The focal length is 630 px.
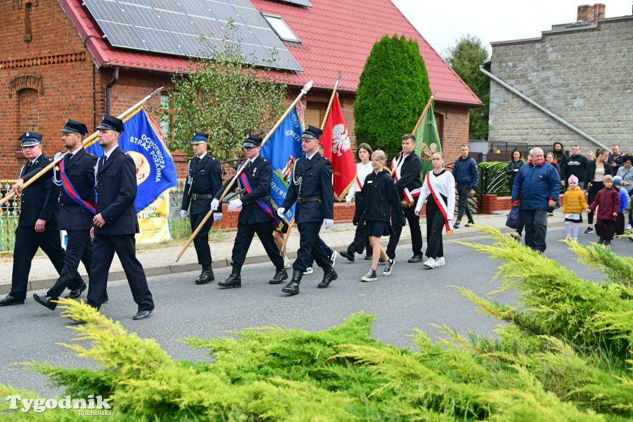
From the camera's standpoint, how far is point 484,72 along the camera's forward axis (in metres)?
34.1

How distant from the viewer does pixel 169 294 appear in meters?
8.06

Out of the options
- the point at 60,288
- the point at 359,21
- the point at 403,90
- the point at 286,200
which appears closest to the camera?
the point at 60,288

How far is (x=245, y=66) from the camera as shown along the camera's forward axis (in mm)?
15734

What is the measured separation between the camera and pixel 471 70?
50.0 m

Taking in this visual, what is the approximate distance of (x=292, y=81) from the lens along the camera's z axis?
19.1m

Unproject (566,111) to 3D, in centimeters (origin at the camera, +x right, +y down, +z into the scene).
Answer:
(1275, -509, 3209)

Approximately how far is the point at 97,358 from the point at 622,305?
2023mm

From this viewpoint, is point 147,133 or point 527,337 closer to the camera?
point 527,337

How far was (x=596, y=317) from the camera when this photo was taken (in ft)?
7.95

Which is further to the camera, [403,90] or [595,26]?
[595,26]

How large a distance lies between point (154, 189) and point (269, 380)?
24.3ft

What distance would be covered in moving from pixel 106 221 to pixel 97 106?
10.6 m

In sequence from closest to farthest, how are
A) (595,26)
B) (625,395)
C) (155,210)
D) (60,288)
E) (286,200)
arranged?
(625,395) → (60,288) → (286,200) → (155,210) → (595,26)

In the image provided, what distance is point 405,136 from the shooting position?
1066cm

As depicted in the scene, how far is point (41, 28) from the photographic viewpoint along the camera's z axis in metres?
17.5

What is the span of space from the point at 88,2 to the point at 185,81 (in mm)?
4401

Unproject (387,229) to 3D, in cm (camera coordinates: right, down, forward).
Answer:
(107, 28, 942)

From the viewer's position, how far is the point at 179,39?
16922 mm

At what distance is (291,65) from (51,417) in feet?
59.5

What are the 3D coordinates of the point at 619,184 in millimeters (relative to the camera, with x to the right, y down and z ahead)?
(6695, -594, 13898)

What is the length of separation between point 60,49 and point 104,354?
54.7ft

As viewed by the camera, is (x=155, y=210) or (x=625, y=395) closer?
(x=625, y=395)
